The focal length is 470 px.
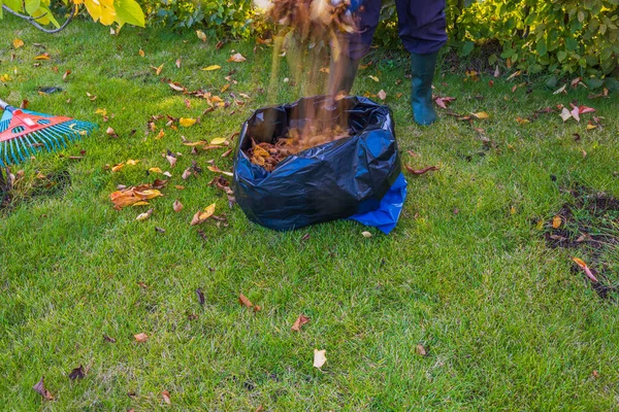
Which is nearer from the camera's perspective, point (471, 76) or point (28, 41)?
point (471, 76)

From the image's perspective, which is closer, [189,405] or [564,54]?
[189,405]

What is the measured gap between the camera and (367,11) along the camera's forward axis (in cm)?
279

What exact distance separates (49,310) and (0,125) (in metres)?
1.43

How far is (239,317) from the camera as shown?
1812 mm

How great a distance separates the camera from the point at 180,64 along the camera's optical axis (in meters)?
4.00

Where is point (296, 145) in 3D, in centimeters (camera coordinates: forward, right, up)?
(251, -7, 32)

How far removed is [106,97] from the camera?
3.41 metres

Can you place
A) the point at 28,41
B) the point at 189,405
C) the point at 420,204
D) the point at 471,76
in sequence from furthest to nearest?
1. the point at 28,41
2. the point at 471,76
3. the point at 420,204
4. the point at 189,405

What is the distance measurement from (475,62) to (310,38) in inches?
70.9

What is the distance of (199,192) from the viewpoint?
8.04 ft

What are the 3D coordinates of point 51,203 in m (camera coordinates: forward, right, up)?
(2.37, -1.30, 0.01)

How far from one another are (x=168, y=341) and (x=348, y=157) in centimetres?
103

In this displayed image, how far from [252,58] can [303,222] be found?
2417mm

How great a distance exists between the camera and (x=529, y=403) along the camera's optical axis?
1.49 m

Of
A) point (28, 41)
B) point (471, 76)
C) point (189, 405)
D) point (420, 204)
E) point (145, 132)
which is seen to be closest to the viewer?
point (189, 405)

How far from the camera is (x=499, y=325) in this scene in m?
1.72

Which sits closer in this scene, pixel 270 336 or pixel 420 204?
pixel 270 336

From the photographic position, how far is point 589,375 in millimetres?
1562

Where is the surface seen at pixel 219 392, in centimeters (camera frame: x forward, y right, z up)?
(156, -30, -62)

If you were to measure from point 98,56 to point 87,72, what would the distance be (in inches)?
16.0

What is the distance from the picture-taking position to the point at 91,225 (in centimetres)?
223

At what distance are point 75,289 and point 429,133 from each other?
85.1 inches
